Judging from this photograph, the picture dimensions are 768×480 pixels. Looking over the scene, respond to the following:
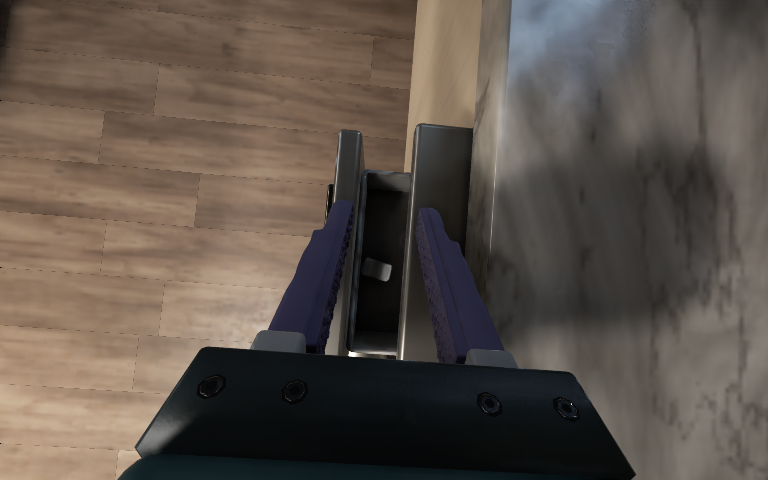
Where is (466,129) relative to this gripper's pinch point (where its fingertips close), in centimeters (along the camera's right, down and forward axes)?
(5.6, -6.2, 3.0)

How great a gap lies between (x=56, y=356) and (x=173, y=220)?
23.30 inches

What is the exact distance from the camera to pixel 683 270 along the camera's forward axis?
14.7cm

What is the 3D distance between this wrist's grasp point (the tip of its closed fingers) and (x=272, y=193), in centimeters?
96.6

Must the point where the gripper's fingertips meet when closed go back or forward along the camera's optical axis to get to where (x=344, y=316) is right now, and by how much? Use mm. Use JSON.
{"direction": "forward", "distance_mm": 39}

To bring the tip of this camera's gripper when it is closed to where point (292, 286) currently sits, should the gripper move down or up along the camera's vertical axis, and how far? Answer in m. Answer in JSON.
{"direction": "down", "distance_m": 0.028}

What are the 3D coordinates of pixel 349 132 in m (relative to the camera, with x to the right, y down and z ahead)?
(-0.025, -0.079, 0.212)

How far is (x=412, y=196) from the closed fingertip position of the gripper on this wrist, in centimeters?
3.7

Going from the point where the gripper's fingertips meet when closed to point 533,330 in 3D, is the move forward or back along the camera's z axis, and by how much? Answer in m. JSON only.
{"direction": "back", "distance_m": 0.025}

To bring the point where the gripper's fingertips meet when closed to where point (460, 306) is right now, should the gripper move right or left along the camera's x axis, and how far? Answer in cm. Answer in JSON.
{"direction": "right", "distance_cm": 2.4}

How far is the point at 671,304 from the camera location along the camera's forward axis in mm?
146

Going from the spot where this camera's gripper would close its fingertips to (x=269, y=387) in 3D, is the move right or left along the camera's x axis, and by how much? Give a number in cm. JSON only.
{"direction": "left", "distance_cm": 2.2}

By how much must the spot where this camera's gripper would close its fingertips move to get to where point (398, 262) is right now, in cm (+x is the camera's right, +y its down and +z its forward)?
(1.4, 3.6, 12.5)

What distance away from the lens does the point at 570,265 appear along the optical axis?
0.475 feet

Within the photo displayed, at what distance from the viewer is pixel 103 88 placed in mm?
1026

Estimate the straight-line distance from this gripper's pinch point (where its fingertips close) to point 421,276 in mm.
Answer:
50

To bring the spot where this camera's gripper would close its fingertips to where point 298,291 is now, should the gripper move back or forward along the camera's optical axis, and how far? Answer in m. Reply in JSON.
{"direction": "back", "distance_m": 0.075}

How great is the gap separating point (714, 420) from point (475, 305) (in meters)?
0.159

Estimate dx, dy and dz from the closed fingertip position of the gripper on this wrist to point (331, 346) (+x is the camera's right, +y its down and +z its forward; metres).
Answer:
(-0.038, 0.088, 0.037)

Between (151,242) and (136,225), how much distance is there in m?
0.079
